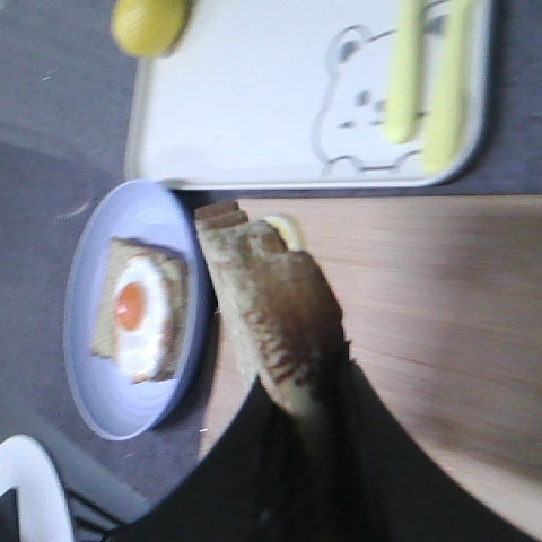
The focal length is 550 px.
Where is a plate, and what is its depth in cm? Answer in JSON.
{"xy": [119, 409], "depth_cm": 48.3}
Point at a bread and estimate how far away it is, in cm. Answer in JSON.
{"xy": [169, 262], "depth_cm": 43.4}
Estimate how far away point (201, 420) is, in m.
0.416
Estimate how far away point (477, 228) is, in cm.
26.5
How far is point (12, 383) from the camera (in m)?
0.687
